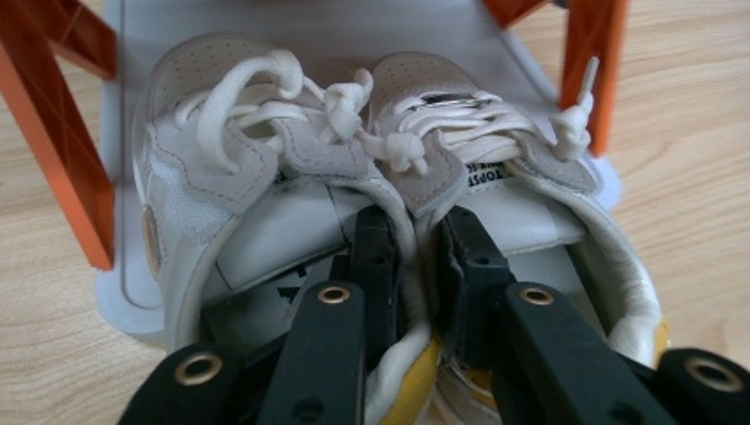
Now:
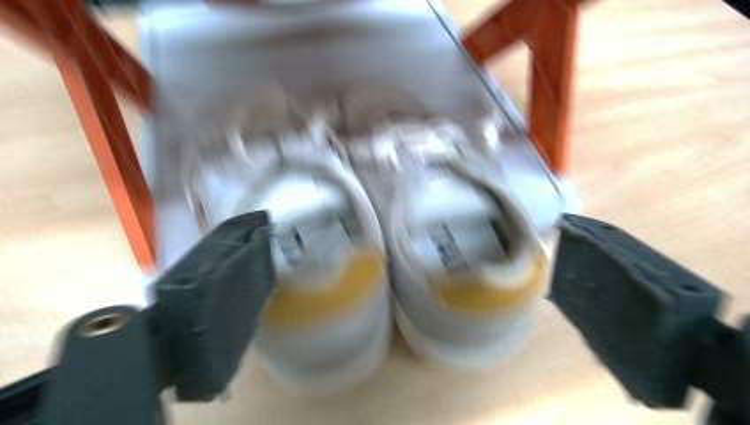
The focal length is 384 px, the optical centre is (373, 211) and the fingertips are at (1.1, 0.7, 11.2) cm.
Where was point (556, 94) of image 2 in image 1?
[599, 56]
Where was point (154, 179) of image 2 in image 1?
[117, 160]
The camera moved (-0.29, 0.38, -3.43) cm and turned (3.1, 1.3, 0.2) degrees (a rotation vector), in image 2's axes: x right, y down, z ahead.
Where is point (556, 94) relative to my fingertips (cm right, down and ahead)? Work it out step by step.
Same point in image 1: (599, 56)
Lens distortion: small
With the camera's turn undone = (599, 56) rotated by (-3.1, -1.3, -0.2) degrees = (583, 81)
Shift in x = 583 - 556 = 27 px
Pixels from centre = 583 - 373 = 210 px
Depth = (focal length * move right - pixels from centre * move ahead) / shift = (384 * (-0.29) - 210 * (-3.43)) / 27 = (-111.36 - (-720.3)) / 27 = 608.94 / 27 = 22.6 cm
Right of the camera = (x - centre x) * depth / focal length = (556 - 373) * 22.6 / 384 = 10.8 cm
Down from the camera = (y - centre y) * depth / focal length = (94 - 211) * 22.6 / 384 = -6.9 cm
Offset = (right, down, depth) - fingertips = (10.8, -6.9, 22.6) - (1.1, 0.7, 11.2) = (9.7, -7.6, 11.4) cm
If I closed now, would that point be between the fingertips? no
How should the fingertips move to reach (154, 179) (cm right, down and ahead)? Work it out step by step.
Same point in image 1: (117, 160)
Lens distortion: small
With the camera's turn undone = (117, 160) rotated by (-3.1, -1.3, -0.2) degrees = (106, 181)
Shift in x = 106 - 154 = -48 px
Pixels from centre = 106 - 373 = -267 px
Depth = (focal length * move right - pixels from centre * move ahead) / shift = (384 * (-0.29) - (-267) * (-3.43)) / (-48) = (-111.36 - 915.81) / (-48) = -1027.17 / (-48) = 21.4 cm
Right of the camera = (x - centre x) * depth / focal length = (154 - 373) * 21.4 / 384 = -12.2 cm
Down from the camera = (y - centre y) * depth / focal length = (179 - 211) * 21.4 / 384 = -1.8 cm
Offset = (right, down, depth) - fingertips = (-12.2, -1.8, 21.4) - (1.1, 0.7, 11.2) = (-13.3, -2.5, 10.2) cm
If I closed now, would that point be between the fingertips? no
